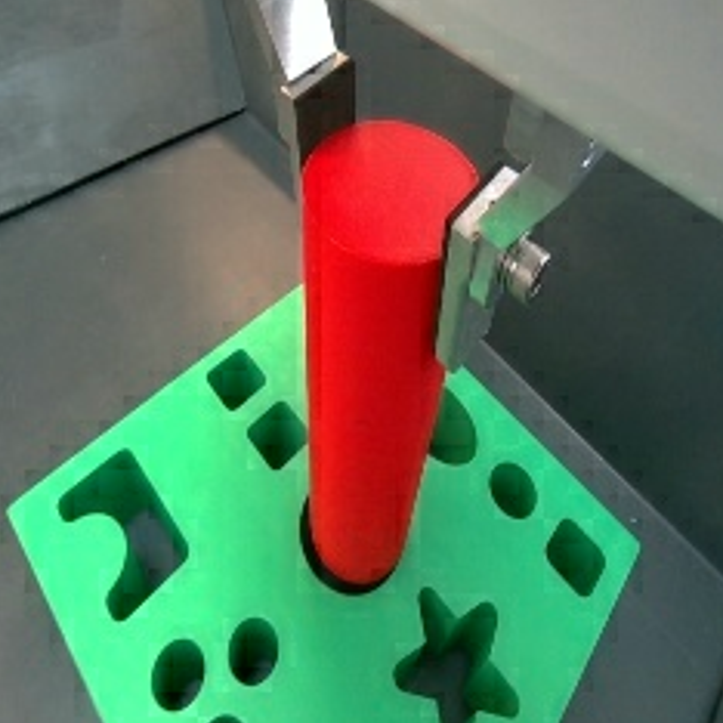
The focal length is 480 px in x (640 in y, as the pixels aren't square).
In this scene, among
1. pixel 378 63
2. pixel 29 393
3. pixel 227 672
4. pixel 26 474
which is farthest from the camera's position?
pixel 378 63

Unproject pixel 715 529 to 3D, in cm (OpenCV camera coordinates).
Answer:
(22.6, 8.1, 30.4)

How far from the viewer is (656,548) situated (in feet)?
1.026

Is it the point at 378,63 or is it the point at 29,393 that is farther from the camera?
the point at 378,63

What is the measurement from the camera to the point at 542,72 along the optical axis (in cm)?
7.4

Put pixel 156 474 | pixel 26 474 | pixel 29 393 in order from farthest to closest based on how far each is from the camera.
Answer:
pixel 29 393 → pixel 26 474 → pixel 156 474

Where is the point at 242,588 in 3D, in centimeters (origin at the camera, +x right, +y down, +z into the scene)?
(-5.6, 8.0, 22.4)

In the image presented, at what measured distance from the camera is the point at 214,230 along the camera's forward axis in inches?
16.65

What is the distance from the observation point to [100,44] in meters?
0.440

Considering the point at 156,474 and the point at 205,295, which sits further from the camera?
the point at 205,295

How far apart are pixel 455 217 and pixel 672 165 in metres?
0.052

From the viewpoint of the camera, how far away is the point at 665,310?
0.286 meters

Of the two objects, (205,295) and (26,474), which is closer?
(26,474)

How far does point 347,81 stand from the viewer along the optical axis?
14.4 cm

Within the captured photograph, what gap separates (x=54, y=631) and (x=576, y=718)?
0.281 meters

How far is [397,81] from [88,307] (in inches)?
10.62

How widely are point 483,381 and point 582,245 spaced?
10.2 cm

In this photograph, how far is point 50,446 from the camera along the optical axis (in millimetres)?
304

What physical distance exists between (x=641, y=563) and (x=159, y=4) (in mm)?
542

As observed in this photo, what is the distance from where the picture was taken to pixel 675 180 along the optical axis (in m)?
0.067

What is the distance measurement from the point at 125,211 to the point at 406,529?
0.343 metres

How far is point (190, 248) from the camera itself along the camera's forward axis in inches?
16.09

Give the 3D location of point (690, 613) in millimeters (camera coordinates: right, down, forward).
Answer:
(204, 117, 293)
